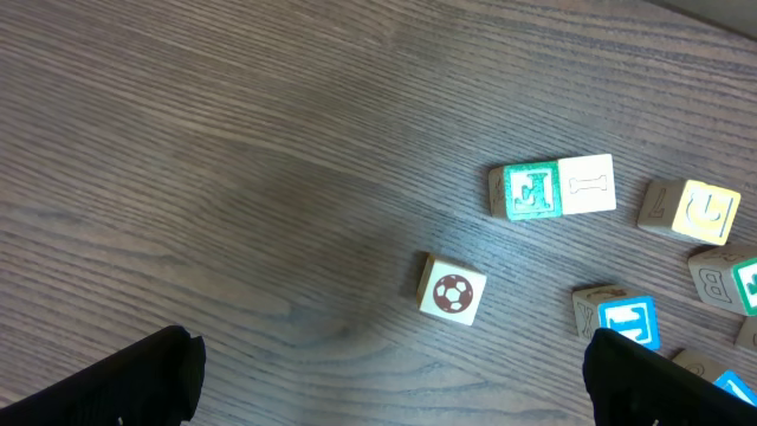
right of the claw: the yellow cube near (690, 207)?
yep
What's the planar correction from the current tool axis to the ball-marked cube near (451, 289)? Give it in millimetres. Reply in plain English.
To line the gripper up with the ball-marked cube near (451, 289) in its own frame, it should move 40 mm right and 57 mm down.
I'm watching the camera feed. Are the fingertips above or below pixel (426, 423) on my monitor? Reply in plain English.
In the picture, the fingertips are above pixel (426, 423).
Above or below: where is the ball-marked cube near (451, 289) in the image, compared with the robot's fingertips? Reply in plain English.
The ball-marked cube near (451, 289) appears above the robot's fingertips in the image.
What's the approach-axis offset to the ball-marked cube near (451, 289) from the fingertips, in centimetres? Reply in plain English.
Ignoring sideways offset, the ball-marked cube near (451, 289) is ahead of the fingertips along the approach axis by 10.1 cm.
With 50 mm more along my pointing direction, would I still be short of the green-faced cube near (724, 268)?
yep
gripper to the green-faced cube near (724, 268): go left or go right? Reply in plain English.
The side of the gripper that the green-faced cube near (724, 268) is on is the right.
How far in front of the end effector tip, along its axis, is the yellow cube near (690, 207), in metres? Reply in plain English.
The fingertips would draw even with the yellow cube near (690, 207) after a forward move of 0.118 m.
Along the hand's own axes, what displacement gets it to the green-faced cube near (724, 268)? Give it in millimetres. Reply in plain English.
In the gripper frame, the offset from the fingertips to the green-faced cube near (724, 268) is 194 mm right, 48 mm down and 108 mm forward.
